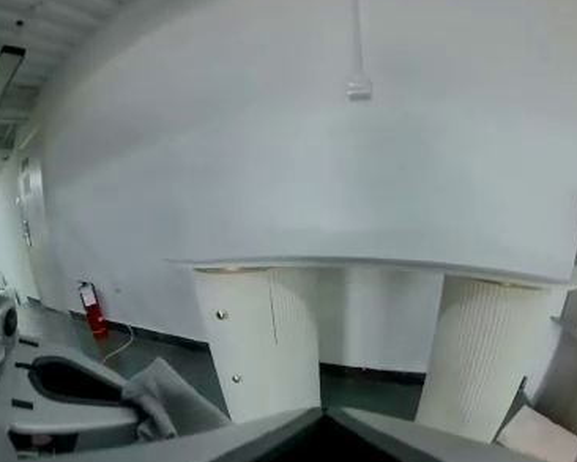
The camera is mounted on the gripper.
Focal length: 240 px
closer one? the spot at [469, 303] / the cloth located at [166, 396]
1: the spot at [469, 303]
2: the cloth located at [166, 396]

2

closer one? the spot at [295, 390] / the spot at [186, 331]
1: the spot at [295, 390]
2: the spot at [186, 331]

1

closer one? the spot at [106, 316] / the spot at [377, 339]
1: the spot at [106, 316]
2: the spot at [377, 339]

2

